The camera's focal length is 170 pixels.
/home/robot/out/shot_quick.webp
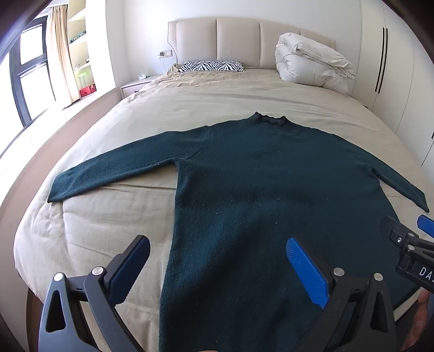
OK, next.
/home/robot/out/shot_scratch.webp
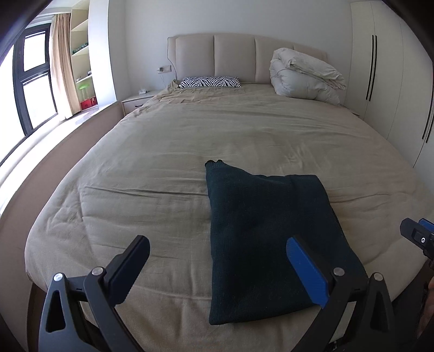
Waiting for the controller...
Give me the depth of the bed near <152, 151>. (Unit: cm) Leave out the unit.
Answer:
45.0
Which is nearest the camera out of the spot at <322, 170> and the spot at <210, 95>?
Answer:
spot at <322, 170>
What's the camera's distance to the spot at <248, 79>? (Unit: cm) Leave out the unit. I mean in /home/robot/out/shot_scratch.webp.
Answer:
151.4
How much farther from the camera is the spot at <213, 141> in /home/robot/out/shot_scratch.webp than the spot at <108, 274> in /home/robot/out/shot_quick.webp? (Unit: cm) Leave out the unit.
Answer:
43.0
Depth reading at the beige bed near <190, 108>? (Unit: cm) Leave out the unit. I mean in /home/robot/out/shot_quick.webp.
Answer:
53.5
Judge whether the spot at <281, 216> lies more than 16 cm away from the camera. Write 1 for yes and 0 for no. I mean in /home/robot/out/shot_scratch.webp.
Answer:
1
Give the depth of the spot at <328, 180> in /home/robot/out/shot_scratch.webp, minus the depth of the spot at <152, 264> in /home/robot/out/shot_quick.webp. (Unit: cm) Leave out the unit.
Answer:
16.7
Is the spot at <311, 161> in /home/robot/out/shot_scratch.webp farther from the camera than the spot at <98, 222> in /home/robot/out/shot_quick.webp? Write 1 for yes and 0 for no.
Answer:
1
